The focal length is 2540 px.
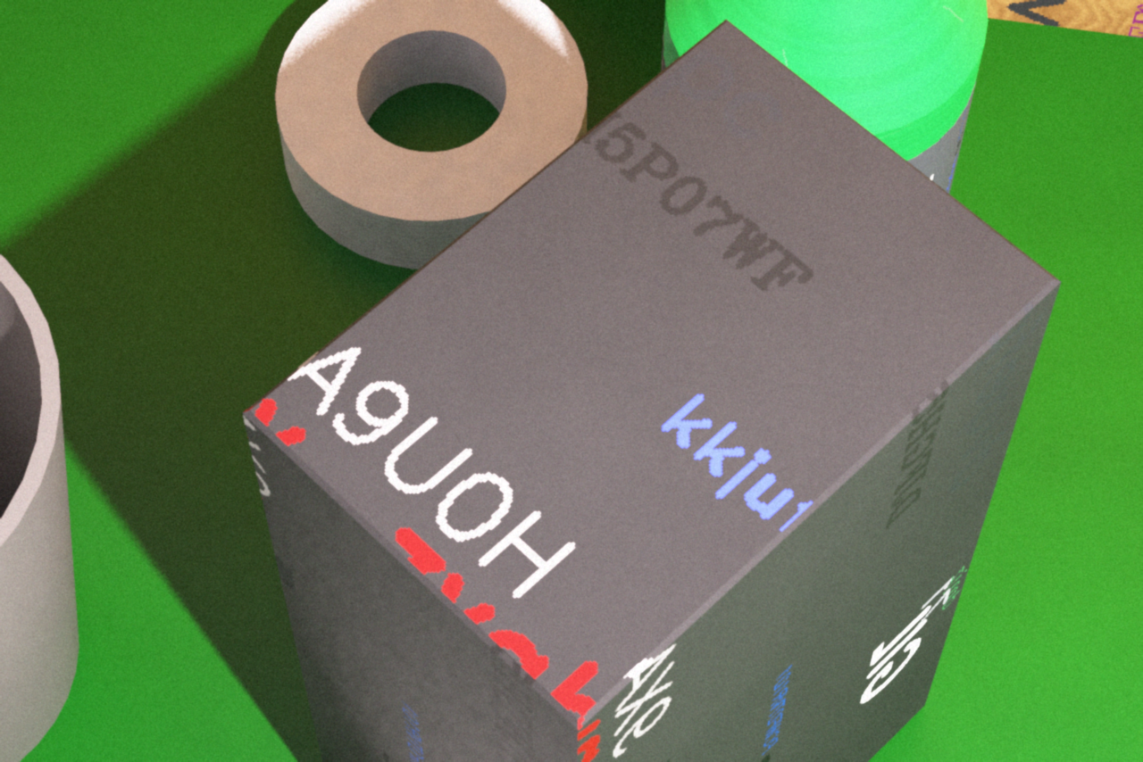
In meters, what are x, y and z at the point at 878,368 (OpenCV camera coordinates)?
(0.042, -0.002, 0.349)

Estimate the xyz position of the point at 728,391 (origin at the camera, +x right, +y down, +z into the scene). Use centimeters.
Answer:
(2.1, 0.1, 34.7)

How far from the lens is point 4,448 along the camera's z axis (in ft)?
1.562

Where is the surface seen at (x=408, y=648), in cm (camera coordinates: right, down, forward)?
(-2.3, 3.8, 36.1)

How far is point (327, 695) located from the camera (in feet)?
1.383

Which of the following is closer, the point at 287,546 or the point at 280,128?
the point at 287,546

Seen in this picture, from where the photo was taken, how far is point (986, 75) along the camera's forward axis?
0.568 meters

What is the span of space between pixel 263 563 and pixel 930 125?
0.159 meters

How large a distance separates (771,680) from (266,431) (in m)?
0.090

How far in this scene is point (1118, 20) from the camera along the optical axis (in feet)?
1.869

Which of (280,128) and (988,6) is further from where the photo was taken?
(988,6)

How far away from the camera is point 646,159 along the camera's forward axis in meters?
0.366

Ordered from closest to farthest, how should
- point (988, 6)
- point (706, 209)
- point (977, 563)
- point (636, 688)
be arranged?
point (636, 688), point (706, 209), point (977, 563), point (988, 6)

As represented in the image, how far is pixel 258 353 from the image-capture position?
532 millimetres

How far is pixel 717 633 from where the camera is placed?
1.127 ft

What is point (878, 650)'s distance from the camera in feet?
1.401

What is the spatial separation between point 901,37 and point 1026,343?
0.098m

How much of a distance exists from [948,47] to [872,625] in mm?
109

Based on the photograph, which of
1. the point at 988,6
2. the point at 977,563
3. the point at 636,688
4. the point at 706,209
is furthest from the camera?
the point at 988,6

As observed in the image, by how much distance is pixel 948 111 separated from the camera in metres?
0.461

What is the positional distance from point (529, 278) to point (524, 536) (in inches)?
1.58

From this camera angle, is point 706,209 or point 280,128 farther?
point 280,128

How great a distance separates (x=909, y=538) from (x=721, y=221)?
0.208 ft
